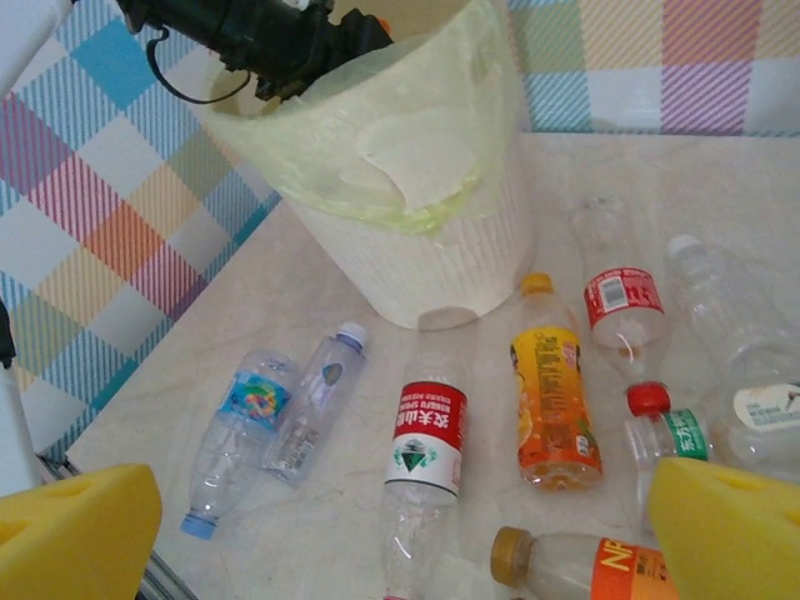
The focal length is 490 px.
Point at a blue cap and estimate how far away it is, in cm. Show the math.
Pixel: (201, 528)
Opposite edges: (183, 522), (213, 532)
Apparent size = √((213 − 183)² + (532 − 522)²) = 32 px
Real size ≈ 3.1 cm
Depth = focal length × real size ÷ apparent size = 490 × 3.1 ÷ 32 = 47.5 cm
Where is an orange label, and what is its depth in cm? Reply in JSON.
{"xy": [554, 428], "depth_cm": 37.6}
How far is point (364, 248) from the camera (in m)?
0.448
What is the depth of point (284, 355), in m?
0.569
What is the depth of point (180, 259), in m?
0.809
